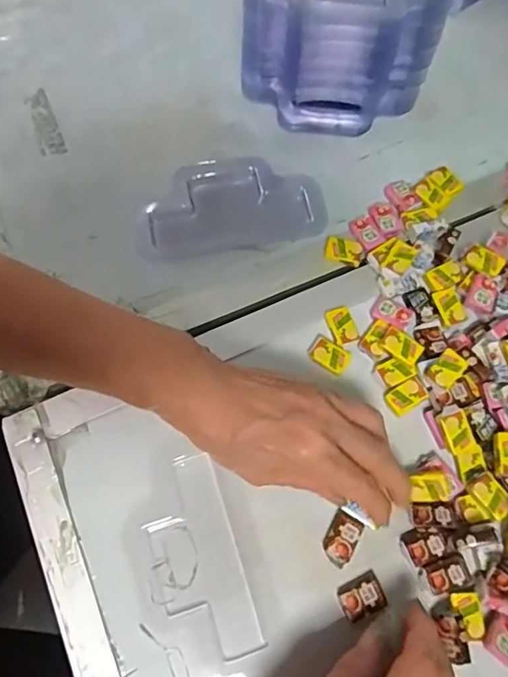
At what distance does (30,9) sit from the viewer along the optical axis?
498mm

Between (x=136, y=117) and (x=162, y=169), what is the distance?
66 millimetres

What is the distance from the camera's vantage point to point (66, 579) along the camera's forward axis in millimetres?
325

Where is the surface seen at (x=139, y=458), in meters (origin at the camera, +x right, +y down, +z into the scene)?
(-0.074, 0.077, 0.345)

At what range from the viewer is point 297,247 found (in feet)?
1.308

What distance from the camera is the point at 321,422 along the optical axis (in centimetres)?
29.1

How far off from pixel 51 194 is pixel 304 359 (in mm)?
240

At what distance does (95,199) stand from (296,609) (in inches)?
12.71

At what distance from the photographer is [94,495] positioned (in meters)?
0.340

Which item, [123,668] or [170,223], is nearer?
[123,668]

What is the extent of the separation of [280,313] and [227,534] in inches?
6.02

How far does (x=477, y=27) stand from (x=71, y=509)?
528 millimetres

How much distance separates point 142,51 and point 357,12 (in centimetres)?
20.8

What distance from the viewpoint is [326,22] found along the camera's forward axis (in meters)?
0.353

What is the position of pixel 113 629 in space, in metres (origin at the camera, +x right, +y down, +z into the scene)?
(-0.082, 0.170, 0.314)

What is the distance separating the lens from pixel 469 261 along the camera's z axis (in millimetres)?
384

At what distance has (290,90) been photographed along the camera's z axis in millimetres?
410

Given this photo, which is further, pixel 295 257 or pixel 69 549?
pixel 295 257

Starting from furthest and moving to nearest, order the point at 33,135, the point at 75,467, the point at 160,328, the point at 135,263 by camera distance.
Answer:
1. the point at 33,135
2. the point at 135,263
3. the point at 75,467
4. the point at 160,328

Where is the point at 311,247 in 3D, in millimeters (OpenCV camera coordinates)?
(43, -68, 398)

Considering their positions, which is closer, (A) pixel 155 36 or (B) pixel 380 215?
(B) pixel 380 215

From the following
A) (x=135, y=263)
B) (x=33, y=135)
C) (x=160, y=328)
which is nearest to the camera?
(x=160, y=328)

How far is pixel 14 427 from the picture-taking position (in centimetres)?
35.3
